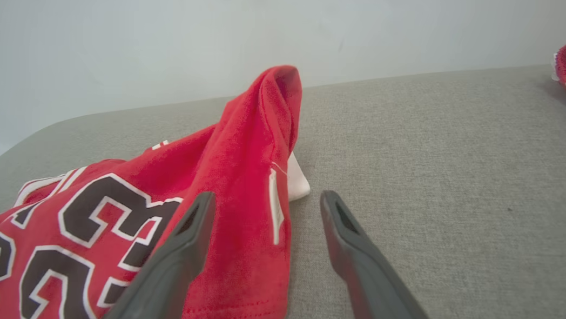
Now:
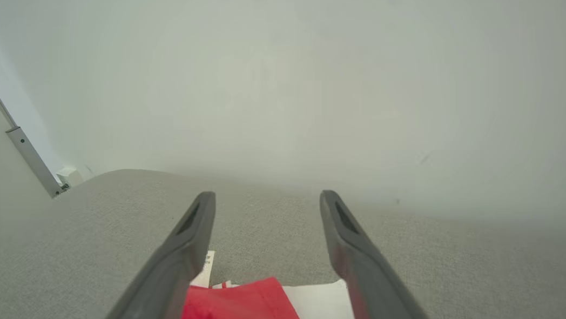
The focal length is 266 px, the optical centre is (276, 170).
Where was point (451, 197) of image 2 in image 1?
[413, 59]
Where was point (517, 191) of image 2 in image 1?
[468, 35]
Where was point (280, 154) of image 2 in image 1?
[252, 62]
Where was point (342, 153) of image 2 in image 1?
[307, 43]
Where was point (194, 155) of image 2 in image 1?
[172, 90]
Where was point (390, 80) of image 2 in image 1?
out of view
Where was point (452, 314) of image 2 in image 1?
[411, 105]
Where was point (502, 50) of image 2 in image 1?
out of view
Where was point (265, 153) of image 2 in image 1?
[238, 66]
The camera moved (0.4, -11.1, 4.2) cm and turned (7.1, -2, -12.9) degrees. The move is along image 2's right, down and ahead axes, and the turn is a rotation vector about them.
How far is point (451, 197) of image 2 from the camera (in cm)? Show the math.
Match in image 1: (413, 59)
Lens distortion: small
Corrected for the turn = (413, 59) rotated by (-7.1, 2, 12.9) degrees = (437, 127)
Disparity in y = 127 − 197 = -70 px
Pixels from centre = 127 − 170 = -43 px
Depth = (focal length × move down − pixels from centre × move ahead) ÷ disparity = (266 × (-11.1) − (-43) × 4.2) ÷ (-70) = (-2952.6 − (-180.6)) ÷ (-70) = -2772 ÷ (-70) = 39.6 cm
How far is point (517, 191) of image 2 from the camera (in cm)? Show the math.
Match in image 1: (468, 35)
Lens distortion: too large to triangulate
Estimated depth ≈ 34.9 cm
